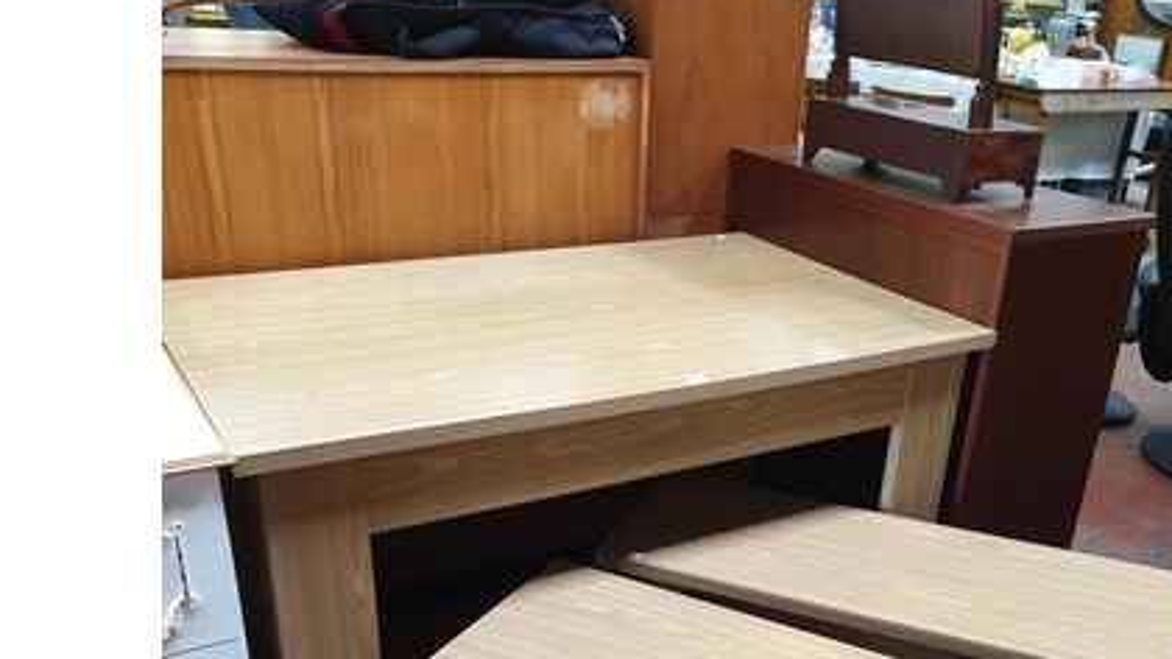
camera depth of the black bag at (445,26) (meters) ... 2.40
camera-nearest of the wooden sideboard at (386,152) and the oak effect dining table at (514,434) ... oak effect dining table
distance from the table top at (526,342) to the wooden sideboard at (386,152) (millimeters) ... 483
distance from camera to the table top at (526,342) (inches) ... 85
